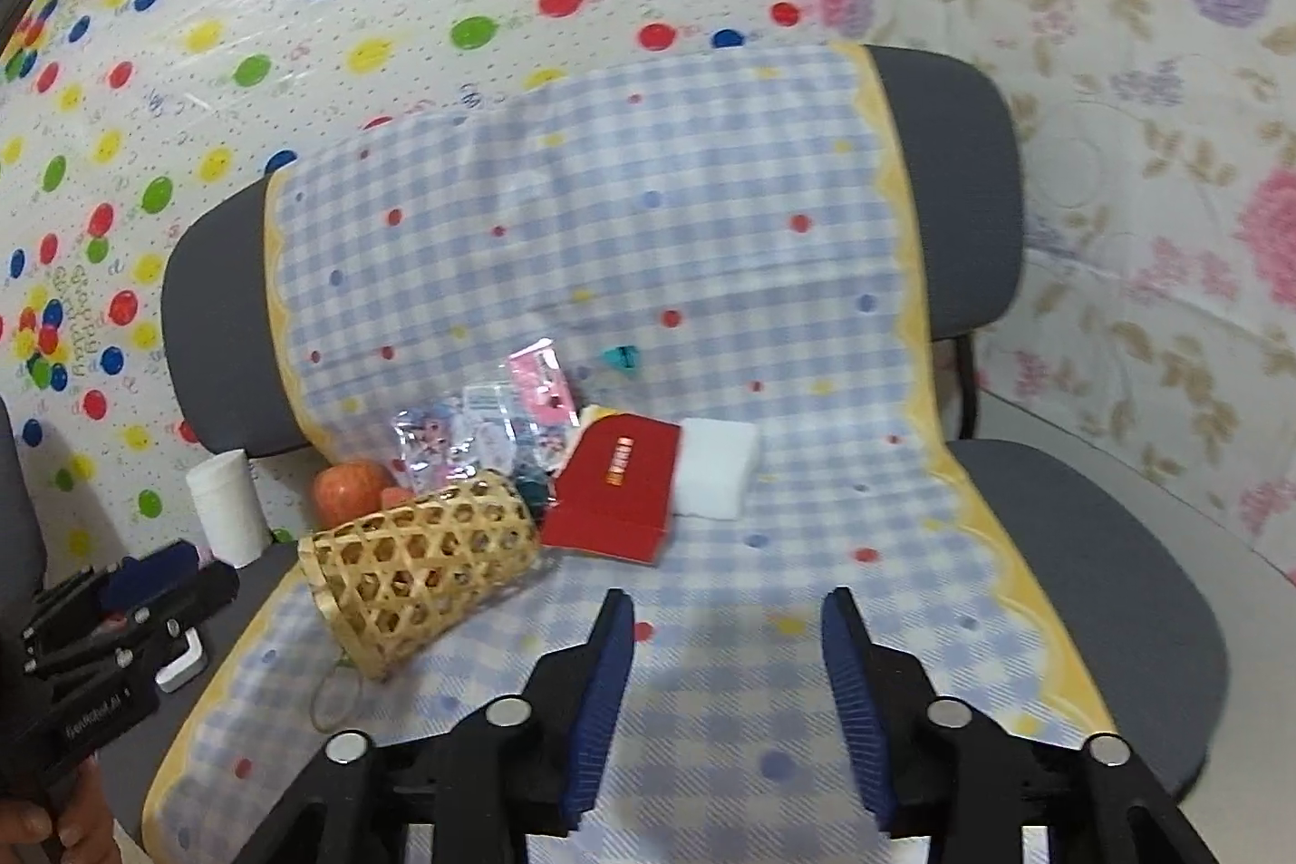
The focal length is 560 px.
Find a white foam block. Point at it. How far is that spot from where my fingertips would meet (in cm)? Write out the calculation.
Where the fingertips would meet: at (730, 621), depth ≈ 12.9 cm
White foam block: at (716, 452), depth ≈ 41.9 cm
Forward = object depth - fingertip depth = 41.9 - 12.9 = 29.0 cm
Right of the fingertips ≈ -0.8 cm
Down from the fingertips ≈ -4.8 cm
Distance = √(forward² + right² + down²) = √(29.0² + (-0.8)² + (-4.8)²) = 29.4 cm
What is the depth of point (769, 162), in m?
0.398
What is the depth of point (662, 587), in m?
0.333
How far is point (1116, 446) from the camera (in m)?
0.473
